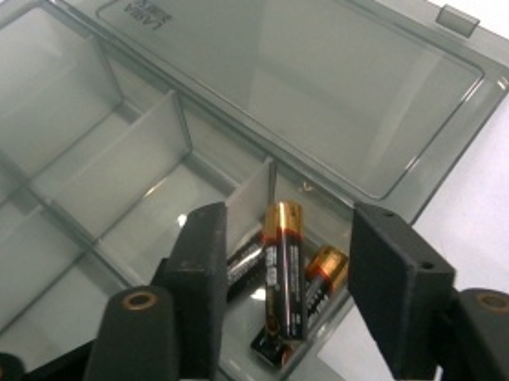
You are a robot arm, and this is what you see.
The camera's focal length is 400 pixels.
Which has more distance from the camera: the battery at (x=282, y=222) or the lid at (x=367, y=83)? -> The lid.
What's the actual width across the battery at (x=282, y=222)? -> ~12 mm.
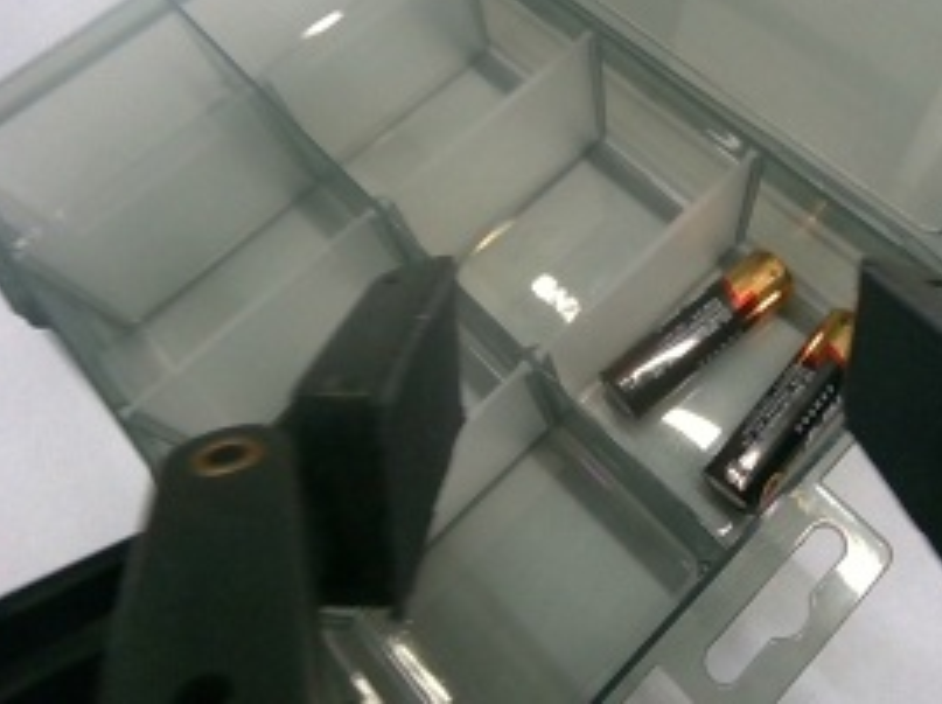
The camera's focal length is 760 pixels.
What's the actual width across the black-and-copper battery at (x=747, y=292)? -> ~12 mm.
